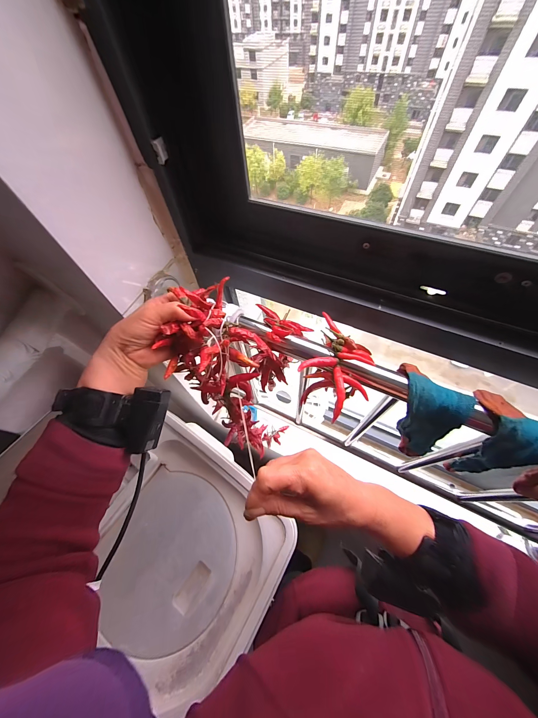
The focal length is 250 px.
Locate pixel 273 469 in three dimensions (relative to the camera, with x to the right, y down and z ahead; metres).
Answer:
(0.004, 0.101, 0.230)

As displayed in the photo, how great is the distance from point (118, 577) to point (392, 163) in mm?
704

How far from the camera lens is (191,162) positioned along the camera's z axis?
311mm

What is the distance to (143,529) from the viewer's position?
455 mm

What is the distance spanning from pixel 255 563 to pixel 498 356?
480 millimetres

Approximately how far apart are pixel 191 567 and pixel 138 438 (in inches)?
12.61

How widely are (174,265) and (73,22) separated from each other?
0.782 ft

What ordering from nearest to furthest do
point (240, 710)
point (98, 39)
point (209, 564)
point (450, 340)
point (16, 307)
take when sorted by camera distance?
point (240, 710)
point (98, 39)
point (450, 340)
point (16, 307)
point (209, 564)

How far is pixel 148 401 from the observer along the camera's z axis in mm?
264

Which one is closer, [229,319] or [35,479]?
[35,479]

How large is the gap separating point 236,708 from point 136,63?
0.532 m

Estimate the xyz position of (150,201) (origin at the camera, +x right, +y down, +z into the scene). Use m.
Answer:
(-0.155, -0.206, 0.327)

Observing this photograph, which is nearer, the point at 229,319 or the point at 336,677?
the point at 336,677

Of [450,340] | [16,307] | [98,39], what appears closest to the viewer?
[98,39]

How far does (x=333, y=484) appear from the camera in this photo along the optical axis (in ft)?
0.753

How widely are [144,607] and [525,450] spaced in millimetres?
570

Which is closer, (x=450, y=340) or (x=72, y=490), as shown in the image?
(x=72, y=490)

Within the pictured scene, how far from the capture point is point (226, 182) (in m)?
0.335

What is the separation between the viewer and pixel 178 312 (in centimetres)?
27.8

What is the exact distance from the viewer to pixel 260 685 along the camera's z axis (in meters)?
0.183

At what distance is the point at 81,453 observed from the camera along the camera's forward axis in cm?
24.3

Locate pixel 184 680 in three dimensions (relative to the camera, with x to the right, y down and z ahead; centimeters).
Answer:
(-12.5, 47.6, 37.0)

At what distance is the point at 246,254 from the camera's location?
40.2cm
